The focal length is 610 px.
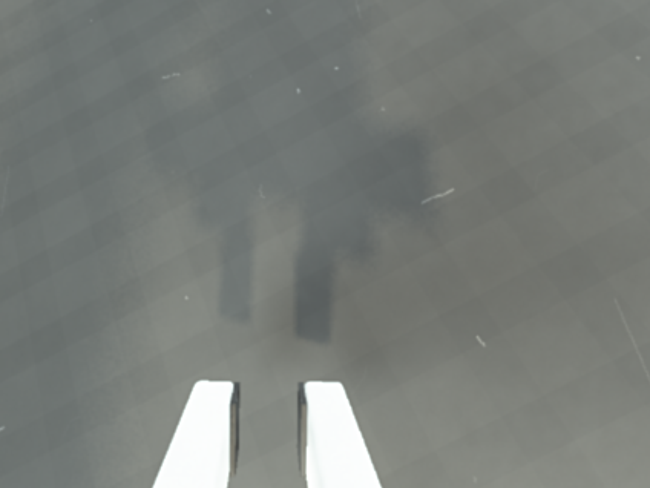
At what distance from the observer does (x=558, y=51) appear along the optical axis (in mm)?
241

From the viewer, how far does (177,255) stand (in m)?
0.24

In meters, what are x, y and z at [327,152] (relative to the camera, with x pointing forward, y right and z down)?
(0.246, 0.001, -0.037)

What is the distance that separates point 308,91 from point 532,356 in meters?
0.14

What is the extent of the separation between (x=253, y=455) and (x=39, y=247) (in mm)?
138

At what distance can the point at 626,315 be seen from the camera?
7.51 inches

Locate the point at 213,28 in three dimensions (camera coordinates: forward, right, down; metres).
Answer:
(0.298, -0.056, -0.107)

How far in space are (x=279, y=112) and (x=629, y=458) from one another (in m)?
0.18

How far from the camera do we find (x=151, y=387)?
217 millimetres

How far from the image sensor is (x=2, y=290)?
0.26 metres

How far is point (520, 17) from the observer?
0.25 m

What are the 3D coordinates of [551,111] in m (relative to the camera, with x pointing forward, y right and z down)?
(0.229, 0.083, -0.049)

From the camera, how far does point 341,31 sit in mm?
275

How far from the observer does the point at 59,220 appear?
0.870ft

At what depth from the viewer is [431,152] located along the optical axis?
0.767 feet
